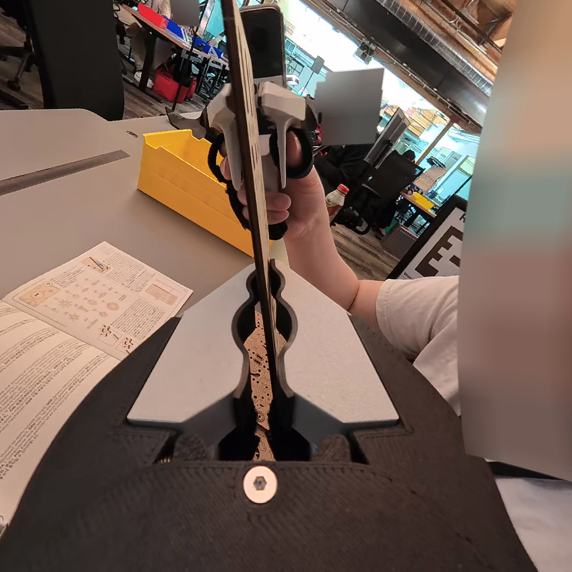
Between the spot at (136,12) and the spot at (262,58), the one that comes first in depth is the spot at (262,58).
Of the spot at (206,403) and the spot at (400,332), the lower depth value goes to the spot at (206,403).
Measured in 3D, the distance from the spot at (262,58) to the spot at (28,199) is 35.8 centimetres.
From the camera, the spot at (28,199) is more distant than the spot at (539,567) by 16.4 centimetres.
